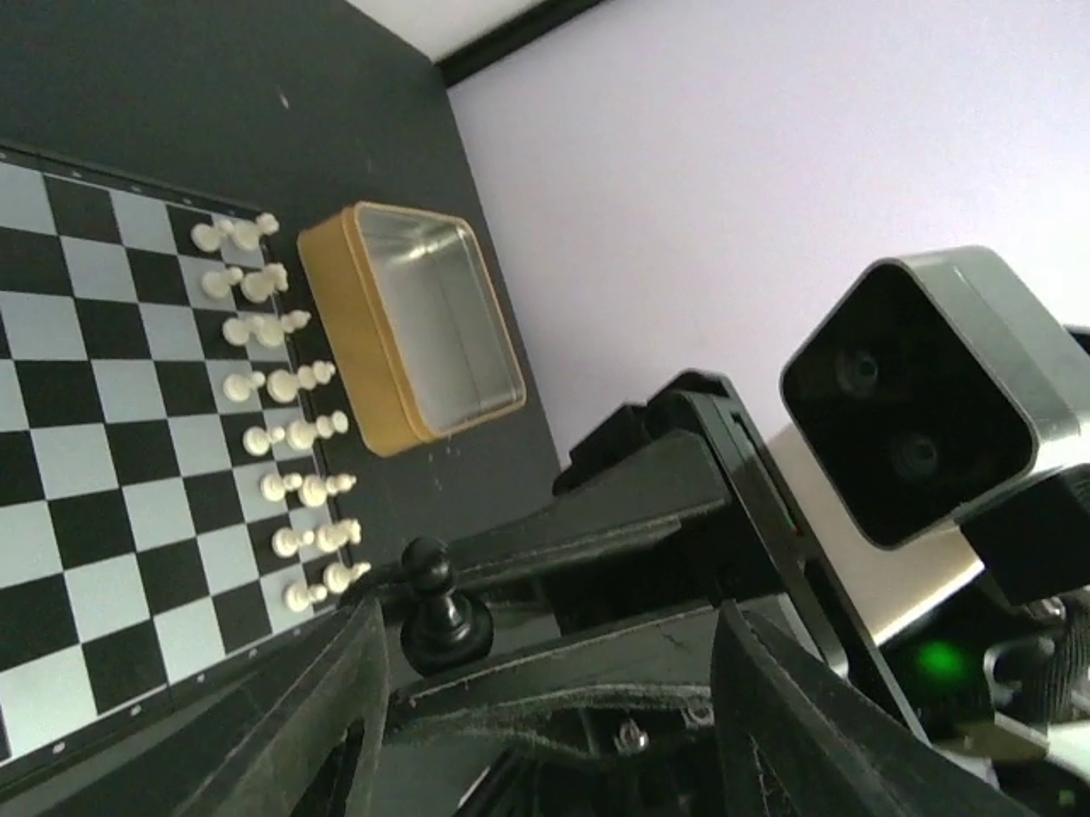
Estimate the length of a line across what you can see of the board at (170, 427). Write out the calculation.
Real span ≈ 28.1 cm
Edges: (170, 191), (170, 708)
Span in pixels = 708 − 191 = 517 px
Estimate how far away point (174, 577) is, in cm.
32.4
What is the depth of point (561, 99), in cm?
81.7
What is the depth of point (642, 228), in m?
0.796
